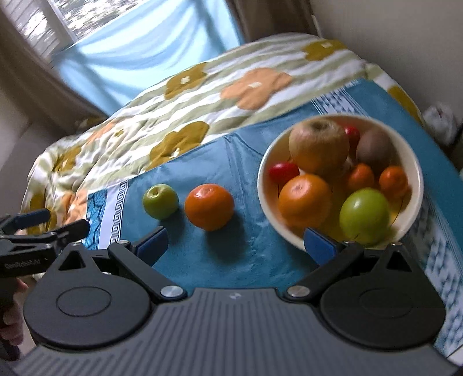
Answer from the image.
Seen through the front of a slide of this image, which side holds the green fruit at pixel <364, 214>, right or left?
right
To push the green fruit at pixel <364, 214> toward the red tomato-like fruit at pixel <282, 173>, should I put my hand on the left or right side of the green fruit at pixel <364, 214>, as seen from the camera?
right
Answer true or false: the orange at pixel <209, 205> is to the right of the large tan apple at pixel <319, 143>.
false
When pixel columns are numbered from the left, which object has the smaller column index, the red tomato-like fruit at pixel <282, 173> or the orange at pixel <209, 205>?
the orange
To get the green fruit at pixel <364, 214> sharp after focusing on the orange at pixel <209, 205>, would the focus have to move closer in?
yes
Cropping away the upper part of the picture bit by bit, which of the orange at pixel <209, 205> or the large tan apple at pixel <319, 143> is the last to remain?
the orange
